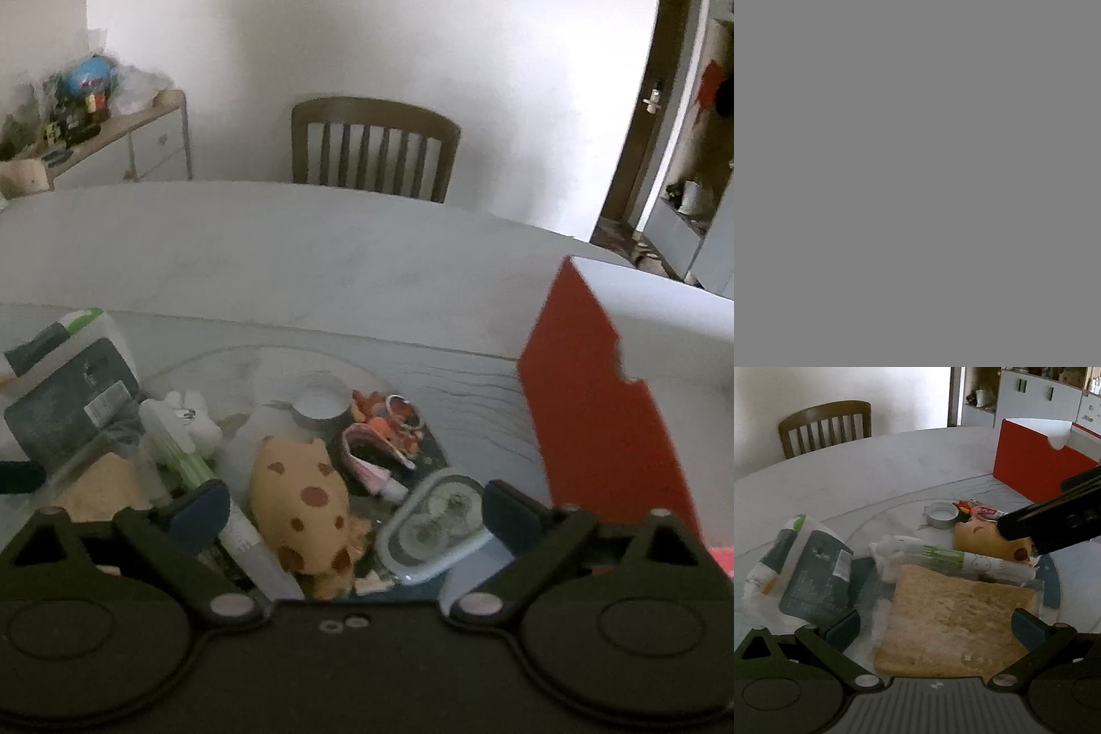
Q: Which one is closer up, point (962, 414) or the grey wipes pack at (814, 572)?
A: The grey wipes pack at (814, 572)
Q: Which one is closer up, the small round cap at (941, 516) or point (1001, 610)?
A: Point (1001, 610)
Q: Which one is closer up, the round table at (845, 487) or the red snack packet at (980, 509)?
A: The red snack packet
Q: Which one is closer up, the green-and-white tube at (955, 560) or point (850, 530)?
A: The green-and-white tube at (955, 560)
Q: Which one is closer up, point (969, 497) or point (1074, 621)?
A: Point (1074, 621)
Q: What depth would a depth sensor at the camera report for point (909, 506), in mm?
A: 322 millimetres
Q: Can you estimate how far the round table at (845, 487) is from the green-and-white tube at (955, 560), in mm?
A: 252 millimetres
